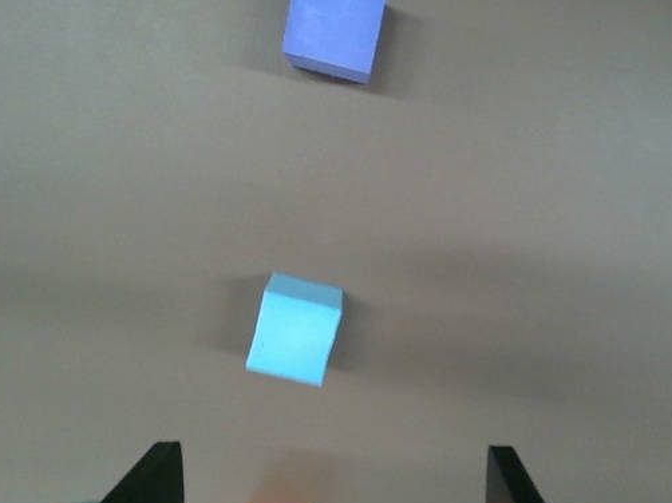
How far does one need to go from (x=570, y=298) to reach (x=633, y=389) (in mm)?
113

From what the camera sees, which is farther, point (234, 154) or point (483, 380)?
point (483, 380)

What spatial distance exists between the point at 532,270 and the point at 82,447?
42.7 centimetres

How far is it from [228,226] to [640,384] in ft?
1.300

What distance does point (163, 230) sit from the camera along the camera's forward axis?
1.413 feet

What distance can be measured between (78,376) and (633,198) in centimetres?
49.8

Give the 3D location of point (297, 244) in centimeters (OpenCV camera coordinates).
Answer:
(-3.1, -0.6, 43.2)

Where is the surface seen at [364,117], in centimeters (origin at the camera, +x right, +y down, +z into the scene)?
(2.3, -10.6, 41.1)

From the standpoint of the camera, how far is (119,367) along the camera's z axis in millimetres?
455

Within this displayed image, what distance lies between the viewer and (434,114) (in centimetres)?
41.0

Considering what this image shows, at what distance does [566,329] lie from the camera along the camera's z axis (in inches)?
17.48

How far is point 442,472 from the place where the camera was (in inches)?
18.65

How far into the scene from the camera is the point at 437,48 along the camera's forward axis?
40.0 cm

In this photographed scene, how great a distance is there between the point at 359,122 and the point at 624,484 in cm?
42.6

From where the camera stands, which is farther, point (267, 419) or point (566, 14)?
point (267, 419)

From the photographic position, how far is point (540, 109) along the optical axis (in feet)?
1.337

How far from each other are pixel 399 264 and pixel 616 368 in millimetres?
225

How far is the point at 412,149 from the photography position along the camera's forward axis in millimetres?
415

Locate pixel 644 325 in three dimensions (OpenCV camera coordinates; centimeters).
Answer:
(27.8, 6.7, 44.3)

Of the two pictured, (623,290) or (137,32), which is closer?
(137,32)

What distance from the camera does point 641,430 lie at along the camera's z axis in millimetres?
463
